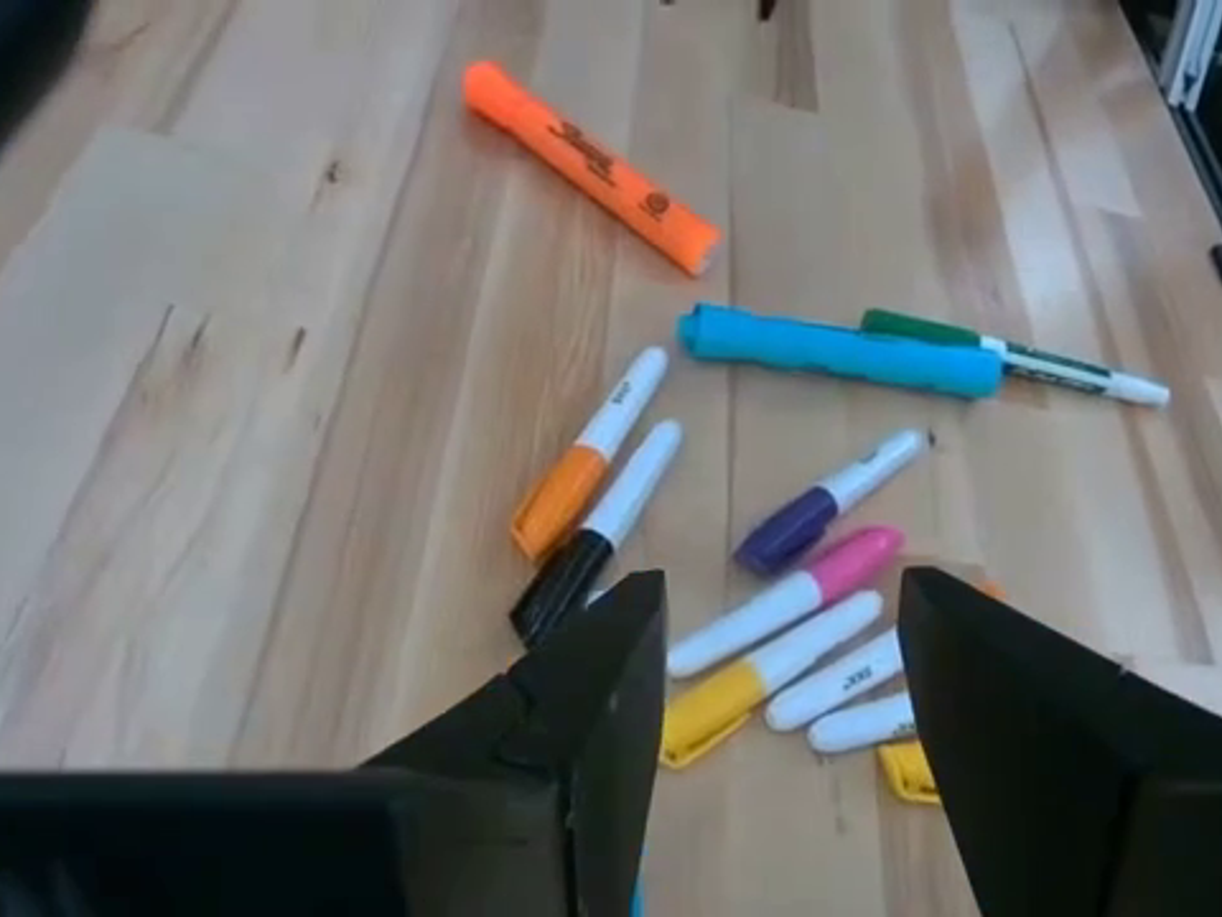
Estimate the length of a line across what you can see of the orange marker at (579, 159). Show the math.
True span ≈ 12.1 cm
Edges: (464, 74), (712, 257)
Span in the image = √((712 - 464)² + (257 - 74)²) = 308 px
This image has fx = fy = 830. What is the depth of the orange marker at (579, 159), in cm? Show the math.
Depth = focal length · true span / span in the image = 830 · 12.1 / 308 = 32.6 cm
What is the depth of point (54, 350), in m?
0.228
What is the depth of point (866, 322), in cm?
31.4
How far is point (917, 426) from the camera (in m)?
0.303
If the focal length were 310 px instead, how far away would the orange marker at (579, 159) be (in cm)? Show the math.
Depth = focal length · true span / span in the image = 310 · 12.1 / 308 = 12.2 cm
